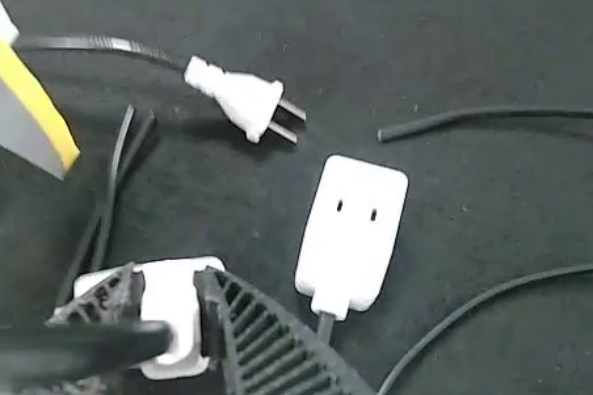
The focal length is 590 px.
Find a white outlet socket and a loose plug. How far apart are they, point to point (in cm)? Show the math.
White outlet socket: pixel (353, 228), depth ≈ 20.1 cm
Loose plug: pixel (242, 99), depth ≈ 23.5 cm
Offset in the image plane ≈ 6.2 cm
Depth offset = 23.5 - 20.1 = 3.4 cm
Straight-line distance = √(offset in the image plane² + depth offset²) = √(6.2² + 3.4²) = 7.1 cm
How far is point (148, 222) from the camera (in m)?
0.23
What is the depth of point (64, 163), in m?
0.20
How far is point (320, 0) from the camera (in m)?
0.28
